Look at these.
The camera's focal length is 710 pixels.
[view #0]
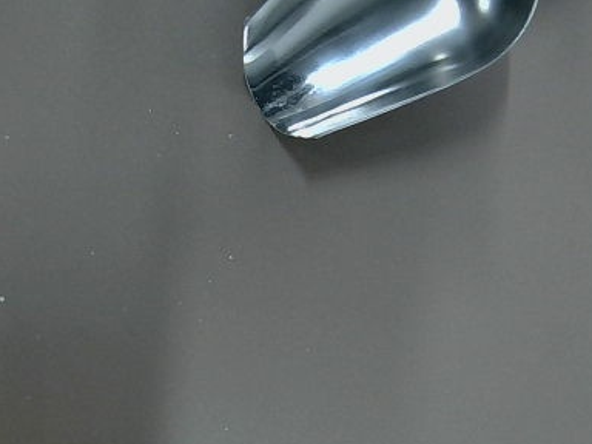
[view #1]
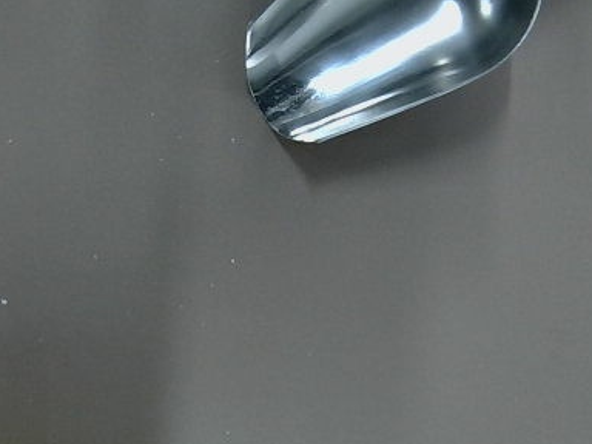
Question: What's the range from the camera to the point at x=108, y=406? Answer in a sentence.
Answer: The point at x=108, y=406 appears at a camera distance of 0.35 m.

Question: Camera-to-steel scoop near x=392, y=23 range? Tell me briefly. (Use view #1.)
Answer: The depth of the steel scoop near x=392, y=23 is 0.36 m.

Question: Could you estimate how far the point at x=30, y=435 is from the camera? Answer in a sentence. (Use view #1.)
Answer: From the lens, the point at x=30, y=435 is about 0.35 m away.

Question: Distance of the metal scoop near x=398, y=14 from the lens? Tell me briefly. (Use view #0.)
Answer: The metal scoop near x=398, y=14 sits 0.35 m from the camera.

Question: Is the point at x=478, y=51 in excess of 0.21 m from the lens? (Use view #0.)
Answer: yes

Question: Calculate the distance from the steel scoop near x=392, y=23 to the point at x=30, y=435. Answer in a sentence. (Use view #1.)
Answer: The distance of the steel scoop near x=392, y=23 from the point at x=30, y=435 is about 0.27 m.

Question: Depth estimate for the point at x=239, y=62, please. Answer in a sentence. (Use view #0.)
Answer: The point at x=239, y=62 lies at roughly 0.38 m from the camera.

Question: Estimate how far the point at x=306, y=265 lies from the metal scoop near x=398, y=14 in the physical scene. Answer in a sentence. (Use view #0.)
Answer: The vector from the metal scoop near x=398, y=14 to the point at x=306, y=265 has a length of 0.13 m.

